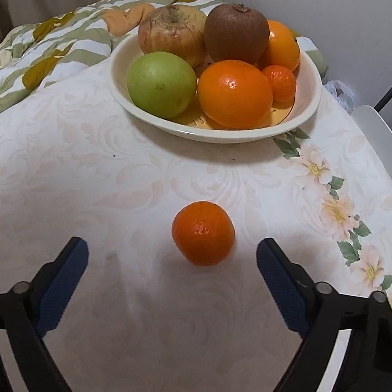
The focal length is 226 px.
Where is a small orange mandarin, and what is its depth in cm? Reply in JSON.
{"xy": [203, 232], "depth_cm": 11.3}
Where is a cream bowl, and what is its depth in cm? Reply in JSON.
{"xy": [308, 94], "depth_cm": 15.8}
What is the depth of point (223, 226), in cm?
11.5
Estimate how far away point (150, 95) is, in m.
0.147
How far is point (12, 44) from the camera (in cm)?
69.2
